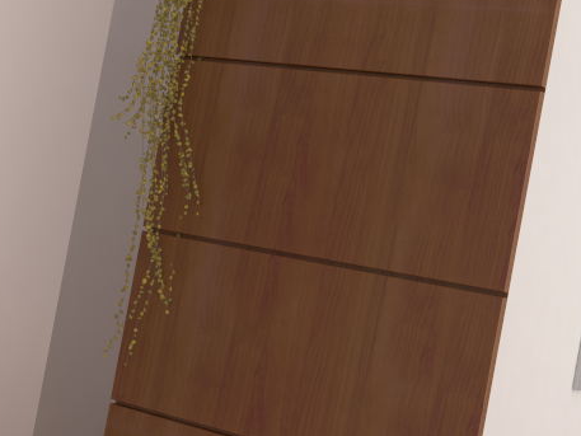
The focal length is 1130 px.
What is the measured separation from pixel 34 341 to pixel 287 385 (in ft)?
9.76

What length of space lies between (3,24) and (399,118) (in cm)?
360

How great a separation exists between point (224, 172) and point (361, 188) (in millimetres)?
351

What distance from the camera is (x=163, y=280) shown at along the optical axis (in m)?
2.56

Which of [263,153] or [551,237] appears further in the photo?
[263,153]

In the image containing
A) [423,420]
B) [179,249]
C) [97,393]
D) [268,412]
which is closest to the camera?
[423,420]

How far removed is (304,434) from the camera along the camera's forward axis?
2312 millimetres

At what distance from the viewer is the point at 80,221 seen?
5105 mm

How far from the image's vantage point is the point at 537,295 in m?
2.26

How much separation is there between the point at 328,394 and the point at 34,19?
3530mm

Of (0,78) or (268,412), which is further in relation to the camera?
(0,78)

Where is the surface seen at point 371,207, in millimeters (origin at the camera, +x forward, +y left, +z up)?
(2295, -166, 21)

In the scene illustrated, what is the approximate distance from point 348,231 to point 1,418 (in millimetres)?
3276

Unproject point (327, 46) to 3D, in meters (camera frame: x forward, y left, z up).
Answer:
(2.40, -0.08, 0.36)

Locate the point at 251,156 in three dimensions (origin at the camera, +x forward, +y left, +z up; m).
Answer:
(2.47, 0.08, 0.13)

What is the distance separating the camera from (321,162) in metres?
2.38

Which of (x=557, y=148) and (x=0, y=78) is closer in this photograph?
(x=557, y=148)

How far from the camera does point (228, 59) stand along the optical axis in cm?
255

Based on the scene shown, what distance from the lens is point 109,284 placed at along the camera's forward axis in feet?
17.4

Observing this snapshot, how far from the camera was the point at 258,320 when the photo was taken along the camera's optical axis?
94.8 inches

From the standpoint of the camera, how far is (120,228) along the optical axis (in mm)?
5321

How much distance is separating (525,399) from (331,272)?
1.58 feet

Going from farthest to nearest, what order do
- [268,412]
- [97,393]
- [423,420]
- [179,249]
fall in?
[97,393], [179,249], [268,412], [423,420]
